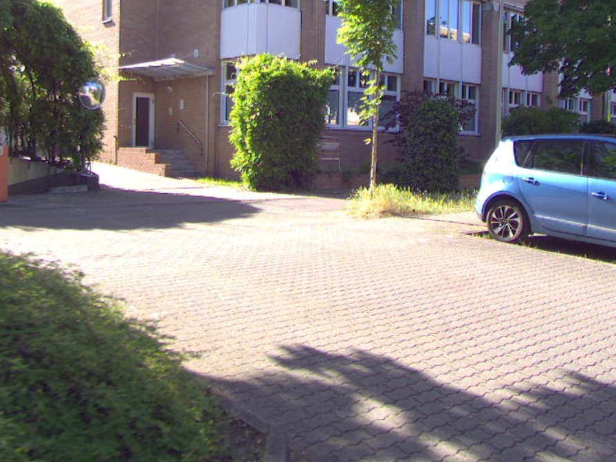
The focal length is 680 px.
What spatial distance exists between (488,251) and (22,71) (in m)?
16.1

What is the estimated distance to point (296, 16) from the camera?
22034 millimetres

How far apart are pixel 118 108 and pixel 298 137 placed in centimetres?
939

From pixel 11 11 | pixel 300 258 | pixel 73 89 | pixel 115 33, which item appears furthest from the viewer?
pixel 115 33

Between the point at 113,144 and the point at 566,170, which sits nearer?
the point at 566,170

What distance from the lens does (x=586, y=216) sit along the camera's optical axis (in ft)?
31.4

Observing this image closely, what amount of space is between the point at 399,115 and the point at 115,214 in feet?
46.3

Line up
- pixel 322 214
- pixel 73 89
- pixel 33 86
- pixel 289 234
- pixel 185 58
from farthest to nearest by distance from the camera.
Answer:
1. pixel 185 58
2. pixel 33 86
3. pixel 73 89
4. pixel 322 214
5. pixel 289 234

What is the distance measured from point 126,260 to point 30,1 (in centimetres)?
1185

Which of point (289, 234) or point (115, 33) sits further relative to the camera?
point (115, 33)

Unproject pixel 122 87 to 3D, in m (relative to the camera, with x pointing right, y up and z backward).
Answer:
(-6.75, 5.01, -24.09)

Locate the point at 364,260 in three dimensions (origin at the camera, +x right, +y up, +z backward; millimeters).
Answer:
(611, -303, -7692)

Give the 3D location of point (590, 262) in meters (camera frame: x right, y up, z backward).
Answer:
(3.41, -0.35, -8.68)

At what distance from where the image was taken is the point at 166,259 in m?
7.08

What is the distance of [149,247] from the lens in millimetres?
7608

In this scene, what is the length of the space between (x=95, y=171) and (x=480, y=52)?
57.5 ft

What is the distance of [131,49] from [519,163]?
17.7m

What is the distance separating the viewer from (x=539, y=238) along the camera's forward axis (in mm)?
10629

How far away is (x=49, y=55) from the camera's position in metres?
17.3

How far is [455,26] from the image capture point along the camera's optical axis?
28941 millimetres

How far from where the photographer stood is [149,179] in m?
20.1

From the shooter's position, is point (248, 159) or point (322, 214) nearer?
point (322, 214)

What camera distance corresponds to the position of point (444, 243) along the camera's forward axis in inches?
362
